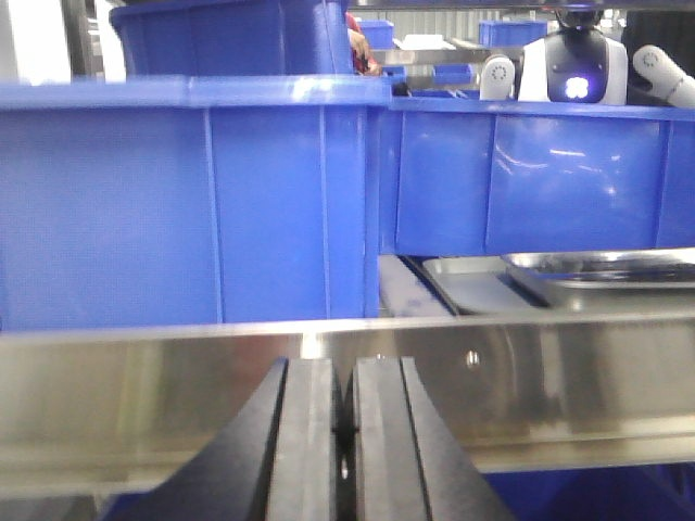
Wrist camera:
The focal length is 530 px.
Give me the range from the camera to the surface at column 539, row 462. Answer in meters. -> Estimated at 0.340 m.
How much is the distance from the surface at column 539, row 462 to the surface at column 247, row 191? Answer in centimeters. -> Roughly 25.1 cm.
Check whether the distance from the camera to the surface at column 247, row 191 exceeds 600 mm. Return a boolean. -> false
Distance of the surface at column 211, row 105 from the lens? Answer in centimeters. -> The depth is 31.4 cm.
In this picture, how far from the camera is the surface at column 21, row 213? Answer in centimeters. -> Around 33.4 cm.
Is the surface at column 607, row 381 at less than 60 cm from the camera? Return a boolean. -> true
